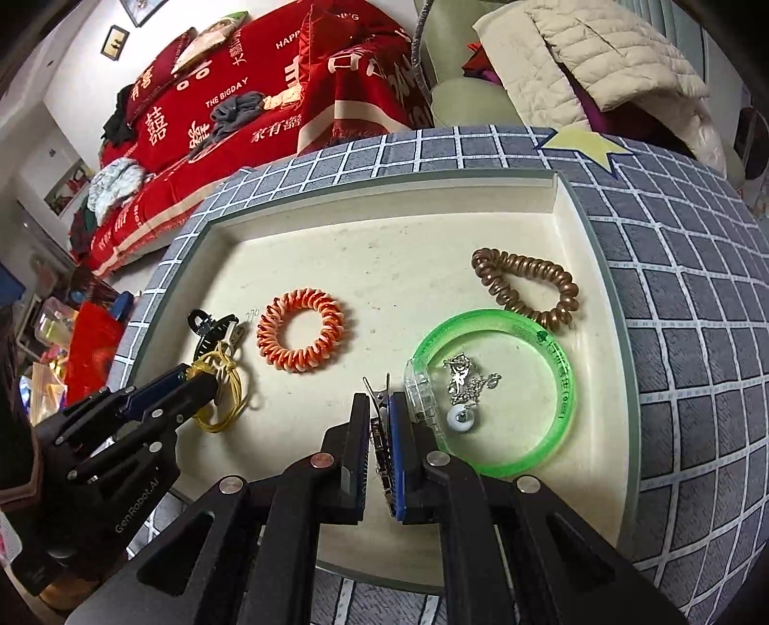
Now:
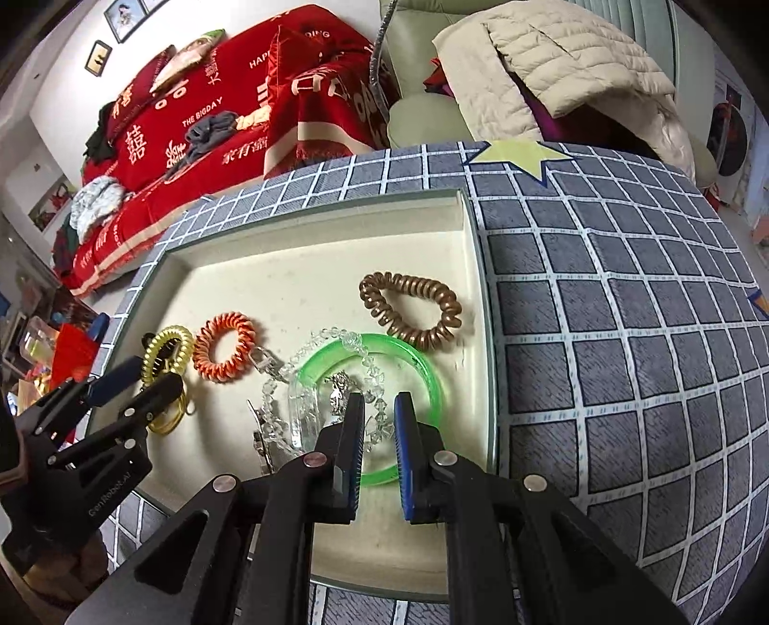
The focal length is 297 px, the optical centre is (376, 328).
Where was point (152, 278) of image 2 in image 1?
[193, 250]
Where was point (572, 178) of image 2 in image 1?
[637, 173]
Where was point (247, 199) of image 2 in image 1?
[300, 169]
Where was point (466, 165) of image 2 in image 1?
[539, 149]
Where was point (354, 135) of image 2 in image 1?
[394, 116]
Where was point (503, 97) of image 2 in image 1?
[552, 86]
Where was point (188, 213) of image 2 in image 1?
[227, 184]
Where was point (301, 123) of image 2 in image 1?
[338, 101]
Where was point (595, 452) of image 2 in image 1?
[685, 431]
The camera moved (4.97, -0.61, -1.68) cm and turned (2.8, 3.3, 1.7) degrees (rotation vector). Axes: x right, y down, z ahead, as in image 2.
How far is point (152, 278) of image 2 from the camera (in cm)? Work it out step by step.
Match in image 1: (193, 250)
Lens distortion: too large to triangulate
Estimated depth ≈ 23.2 cm
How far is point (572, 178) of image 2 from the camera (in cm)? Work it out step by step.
Match in image 1: (637, 173)
Lens distortion: too large to triangulate
Estimated depth ≈ 20.1 cm
